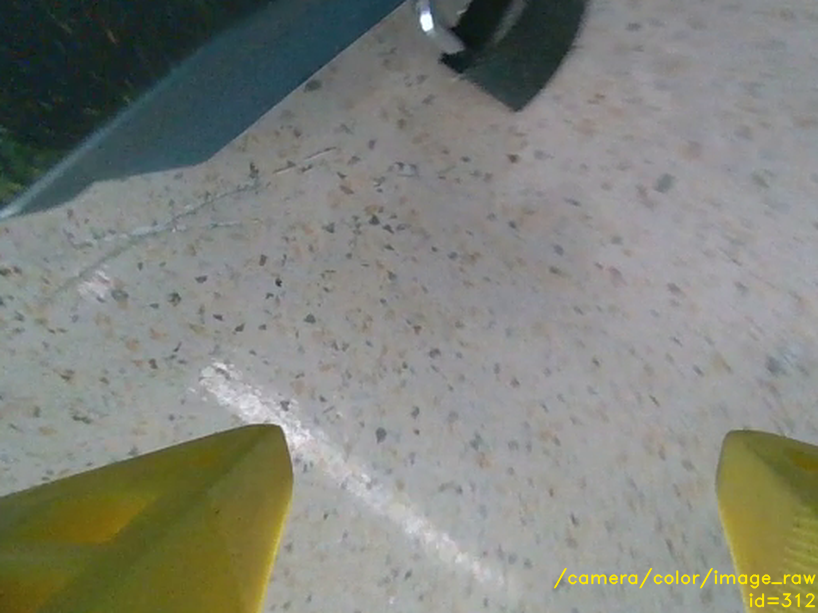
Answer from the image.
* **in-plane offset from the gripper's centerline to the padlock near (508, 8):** 0.0 inches right, then 2.3 inches up
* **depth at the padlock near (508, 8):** 4.9 inches
